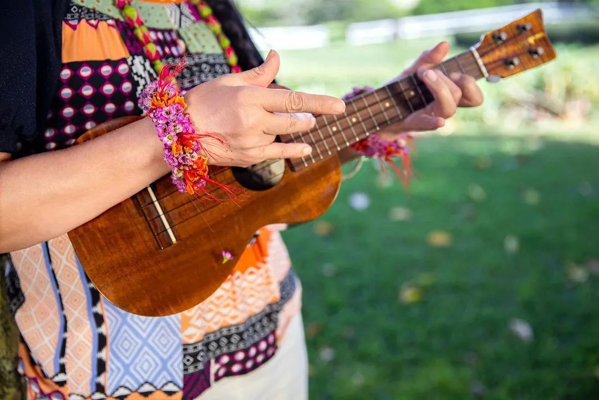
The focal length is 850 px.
**Need depth of the ukulele string at column 261, row 168 from the camera. Measure in centimetres. No need to be exact.**
Looks like 84 centimetres.

**Need depth of the flower lei bracelet at column 178, row 135 from the camera. Measure in centimetres. No need to be exact.**
Looks like 71 centimetres.

**Need depth of the ukulele from the camera. Measure in centimetres. No need to be exact.**
Looks like 82 centimetres.

**Need depth of the fret wire at column 371, row 114 from the camera. Measure in centimetres. No need to be exact.**
Looks like 92 centimetres.

